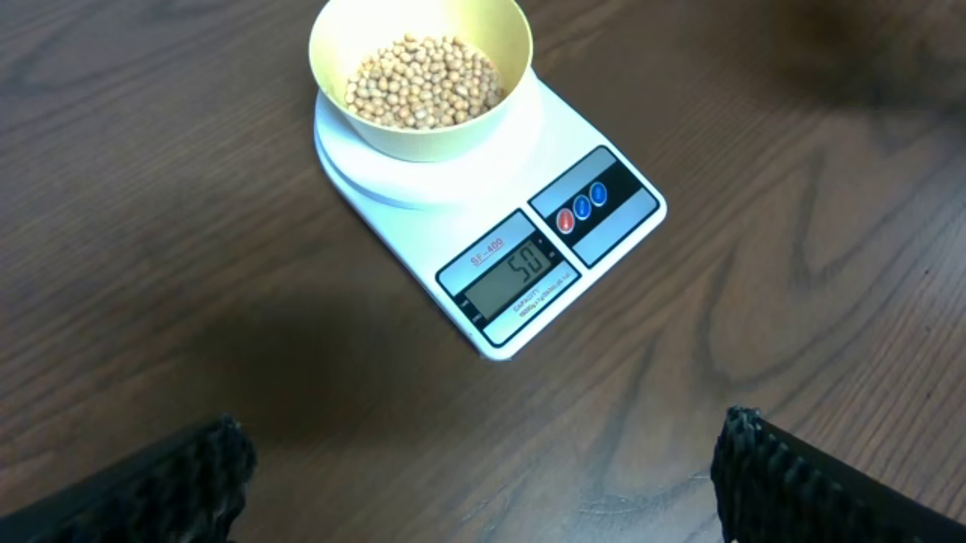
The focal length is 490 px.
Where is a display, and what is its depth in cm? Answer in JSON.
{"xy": [524, 266], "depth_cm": 28.2}
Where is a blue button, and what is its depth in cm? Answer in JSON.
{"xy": [598, 190], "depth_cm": 30.2}
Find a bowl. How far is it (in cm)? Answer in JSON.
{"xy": [359, 24], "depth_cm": 28.2}
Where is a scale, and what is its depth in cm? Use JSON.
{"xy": [507, 220], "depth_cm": 28.9}
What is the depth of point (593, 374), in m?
0.277
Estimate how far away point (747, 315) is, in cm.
29.5
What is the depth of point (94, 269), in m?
0.289
